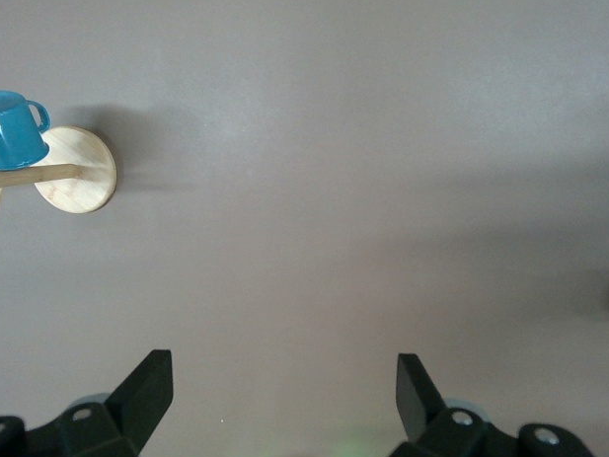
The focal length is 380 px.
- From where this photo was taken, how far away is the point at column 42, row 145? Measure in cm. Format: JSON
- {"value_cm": 47}
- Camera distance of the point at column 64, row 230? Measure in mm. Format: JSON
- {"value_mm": 612}
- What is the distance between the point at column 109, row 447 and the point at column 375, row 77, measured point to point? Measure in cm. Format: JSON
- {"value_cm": 53}
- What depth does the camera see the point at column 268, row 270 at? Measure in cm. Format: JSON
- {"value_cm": 60}
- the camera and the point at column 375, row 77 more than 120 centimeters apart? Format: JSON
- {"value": false}
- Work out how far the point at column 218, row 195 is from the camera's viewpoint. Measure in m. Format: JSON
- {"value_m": 0.58}
